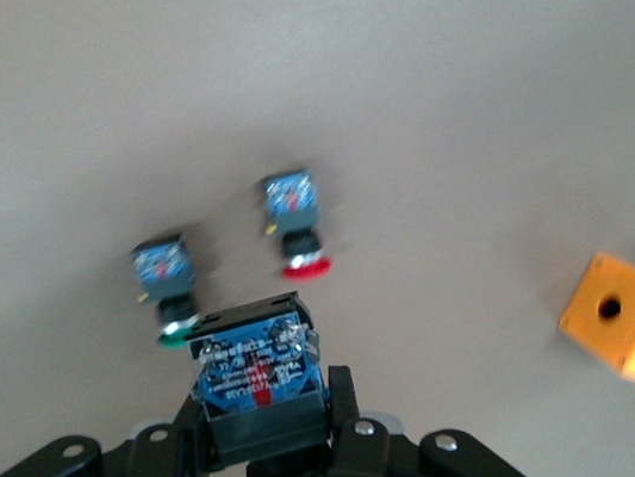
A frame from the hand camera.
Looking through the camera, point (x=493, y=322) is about 16 inches away.
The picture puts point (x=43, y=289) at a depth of 14 inches.
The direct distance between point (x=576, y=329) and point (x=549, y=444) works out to 5 inches.
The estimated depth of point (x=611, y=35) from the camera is 14 inches.
